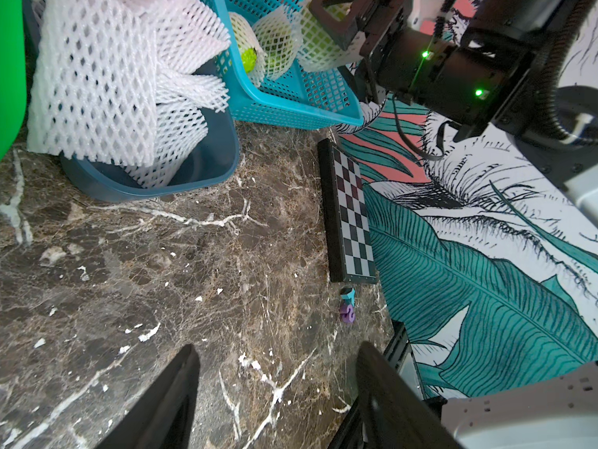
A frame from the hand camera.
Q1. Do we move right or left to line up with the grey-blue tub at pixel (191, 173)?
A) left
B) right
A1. A

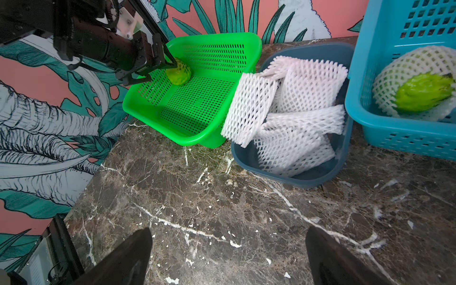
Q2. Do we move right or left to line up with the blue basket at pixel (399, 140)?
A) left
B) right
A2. B

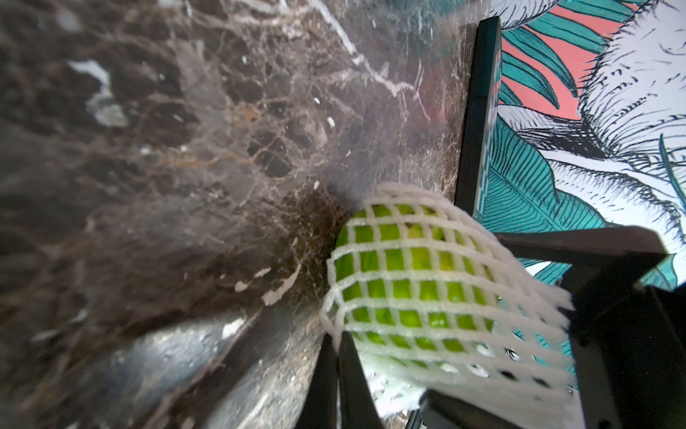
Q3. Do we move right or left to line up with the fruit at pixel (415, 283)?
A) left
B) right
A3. B

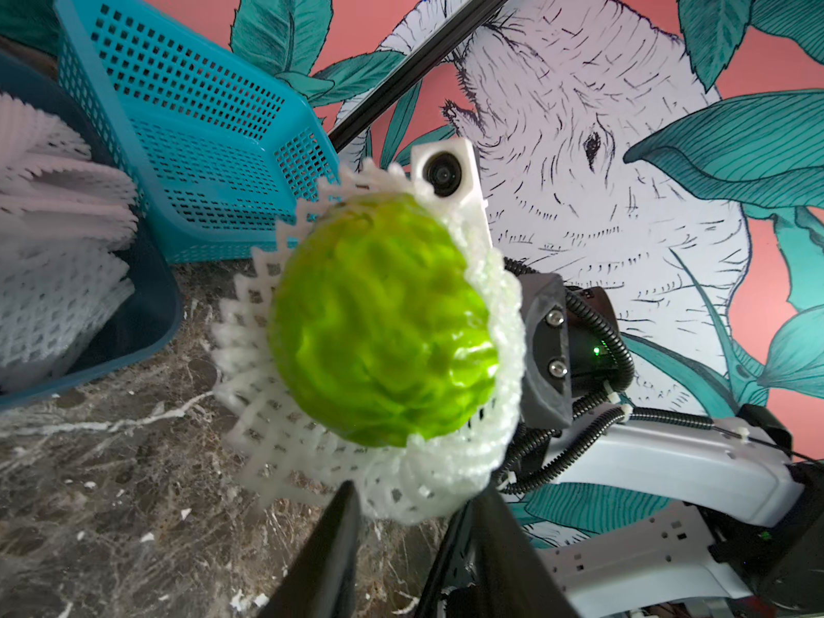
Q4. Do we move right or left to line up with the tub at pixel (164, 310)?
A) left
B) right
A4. A

